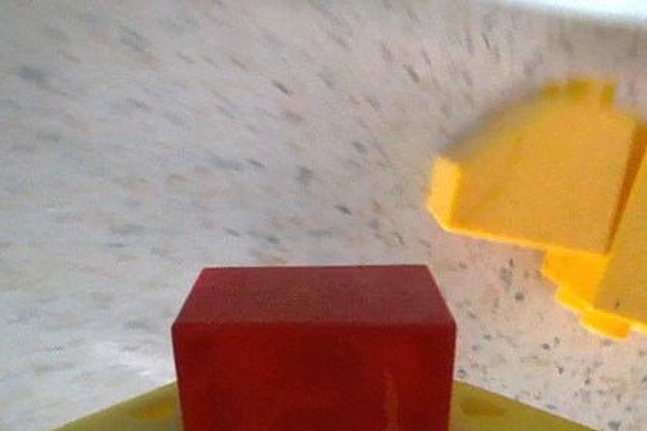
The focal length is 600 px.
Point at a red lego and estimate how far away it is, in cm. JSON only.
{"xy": [313, 371], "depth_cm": 6.8}
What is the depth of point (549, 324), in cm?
14.7
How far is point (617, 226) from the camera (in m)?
0.114
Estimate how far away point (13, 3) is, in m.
0.149
